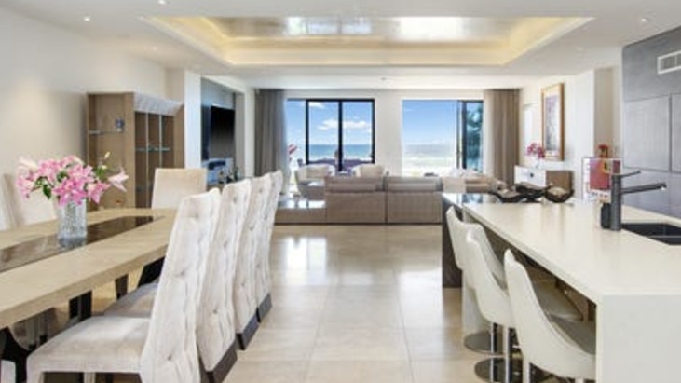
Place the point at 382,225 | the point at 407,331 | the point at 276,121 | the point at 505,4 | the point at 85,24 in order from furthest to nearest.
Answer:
the point at 276,121
the point at 382,225
the point at 85,24
the point at 505,4
the point at 407,331

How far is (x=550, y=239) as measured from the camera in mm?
2282

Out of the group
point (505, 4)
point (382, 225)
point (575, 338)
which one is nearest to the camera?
point (575, 338)

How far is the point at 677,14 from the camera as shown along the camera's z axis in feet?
15.0

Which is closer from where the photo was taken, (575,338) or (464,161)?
(575,338)

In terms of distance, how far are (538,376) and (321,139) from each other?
33.7 ft

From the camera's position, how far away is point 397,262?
19.1ft

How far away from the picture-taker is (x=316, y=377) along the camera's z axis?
3023 mm

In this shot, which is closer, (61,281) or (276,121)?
(61,281)

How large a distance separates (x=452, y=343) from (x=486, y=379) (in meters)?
0.55

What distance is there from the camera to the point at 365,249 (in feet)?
21.3

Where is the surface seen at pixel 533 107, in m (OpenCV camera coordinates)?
(4.01, -1.74, 10.99)

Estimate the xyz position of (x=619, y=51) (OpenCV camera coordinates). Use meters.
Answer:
(3.46, -1.73, 6.45)

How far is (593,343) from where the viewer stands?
6.46ft

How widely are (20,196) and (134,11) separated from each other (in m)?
1.86

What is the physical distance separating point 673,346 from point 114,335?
208 cm

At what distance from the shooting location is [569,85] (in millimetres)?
9229

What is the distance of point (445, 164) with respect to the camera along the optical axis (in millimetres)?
12624

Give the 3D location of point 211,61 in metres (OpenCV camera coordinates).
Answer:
(-1.76, -1.79, 7.58)

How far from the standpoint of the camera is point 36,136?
544 cm

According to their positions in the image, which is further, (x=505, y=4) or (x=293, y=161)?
(x=293, y=161)

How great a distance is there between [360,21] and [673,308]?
5.30 metres

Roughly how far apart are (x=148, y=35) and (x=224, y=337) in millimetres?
3959
